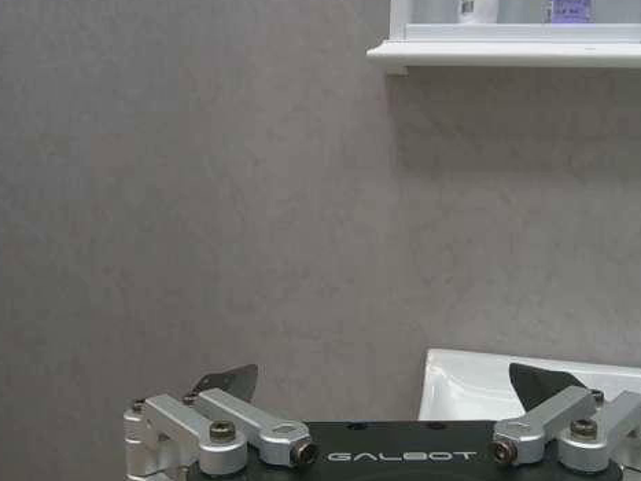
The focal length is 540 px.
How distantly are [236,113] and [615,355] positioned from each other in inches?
23.99

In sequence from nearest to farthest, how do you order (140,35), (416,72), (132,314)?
(416,72)
(140,35)
(132,314)

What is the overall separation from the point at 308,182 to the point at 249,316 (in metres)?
0.224

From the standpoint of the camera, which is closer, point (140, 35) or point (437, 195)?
point (437, 195)

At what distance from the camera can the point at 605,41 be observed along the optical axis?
535 millimetres

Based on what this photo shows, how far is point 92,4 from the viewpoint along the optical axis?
78.8 cm

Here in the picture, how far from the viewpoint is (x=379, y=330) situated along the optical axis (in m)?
0.766

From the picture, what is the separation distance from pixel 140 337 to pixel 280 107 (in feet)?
1.399

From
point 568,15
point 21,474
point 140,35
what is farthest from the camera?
point 21,474

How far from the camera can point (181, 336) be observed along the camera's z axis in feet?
2.802

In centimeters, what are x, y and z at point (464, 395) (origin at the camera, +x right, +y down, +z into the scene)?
(19.1, 20.4, 69.7)

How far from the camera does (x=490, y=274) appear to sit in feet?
2.327

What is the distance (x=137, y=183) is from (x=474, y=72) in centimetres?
50.5

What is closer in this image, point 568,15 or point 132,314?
point 568,15

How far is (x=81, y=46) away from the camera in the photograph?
2.637 feet

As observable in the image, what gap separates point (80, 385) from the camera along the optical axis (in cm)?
92.3

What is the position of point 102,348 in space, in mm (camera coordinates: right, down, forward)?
(-353, 176, 896)

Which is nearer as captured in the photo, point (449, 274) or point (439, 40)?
point (439, 40)

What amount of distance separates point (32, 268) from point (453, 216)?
67.5cm

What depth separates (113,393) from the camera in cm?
90.9

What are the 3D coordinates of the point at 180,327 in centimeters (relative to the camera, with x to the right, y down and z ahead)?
(-21.6, 13.6, 85.1)

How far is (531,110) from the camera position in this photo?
65.8 cm

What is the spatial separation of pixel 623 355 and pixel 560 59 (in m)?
0.399
